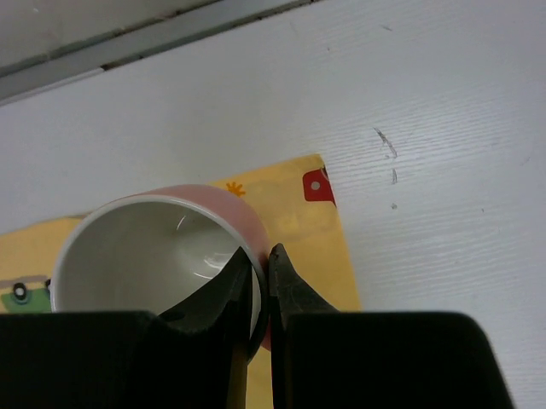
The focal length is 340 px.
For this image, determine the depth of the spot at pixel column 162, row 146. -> approx. 289 mm
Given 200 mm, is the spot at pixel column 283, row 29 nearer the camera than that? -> no
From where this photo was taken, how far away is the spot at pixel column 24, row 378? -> approx. 30 mm
